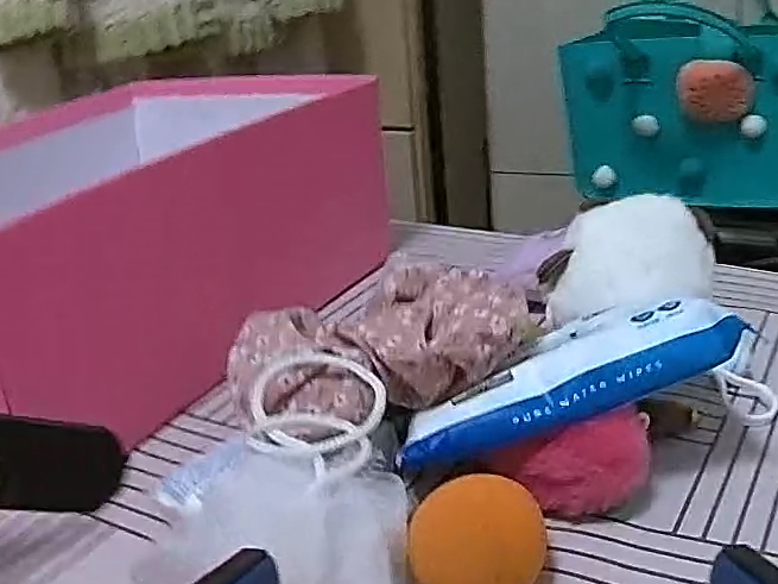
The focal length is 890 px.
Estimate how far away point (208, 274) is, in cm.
37.0
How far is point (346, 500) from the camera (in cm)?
23.5
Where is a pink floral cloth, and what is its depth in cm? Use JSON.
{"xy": [434, 332], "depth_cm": 29.5}
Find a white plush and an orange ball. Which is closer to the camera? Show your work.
White plush: at (638, 246), depth ~ 35.6 cm
Orange ball: at (480, 541), depth ~ 24.1 cm
Compare the depths: 24.1 < 35.6
Answer: orange ball
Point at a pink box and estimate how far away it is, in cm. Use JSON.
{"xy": [103, 242], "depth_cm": 31.0}
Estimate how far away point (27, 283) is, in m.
0.279
